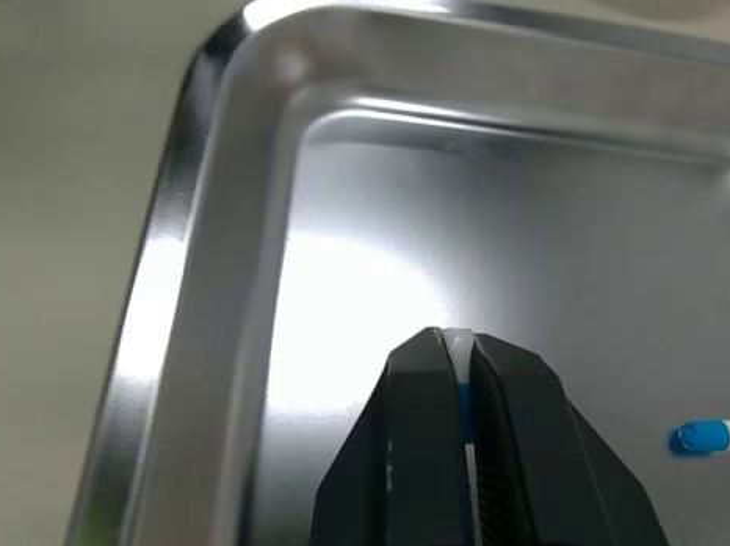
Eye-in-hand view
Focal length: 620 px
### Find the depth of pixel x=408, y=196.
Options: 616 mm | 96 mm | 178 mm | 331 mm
178 mm

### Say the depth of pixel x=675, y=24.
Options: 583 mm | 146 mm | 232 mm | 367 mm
232 mm

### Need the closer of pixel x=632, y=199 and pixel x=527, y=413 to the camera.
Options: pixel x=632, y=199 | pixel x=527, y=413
pixel x=527, y=413

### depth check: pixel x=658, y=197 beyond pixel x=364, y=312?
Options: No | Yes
Yes

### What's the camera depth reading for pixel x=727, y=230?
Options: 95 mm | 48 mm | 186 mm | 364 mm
186 mm

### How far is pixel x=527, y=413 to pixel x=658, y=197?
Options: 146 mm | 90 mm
146 mm

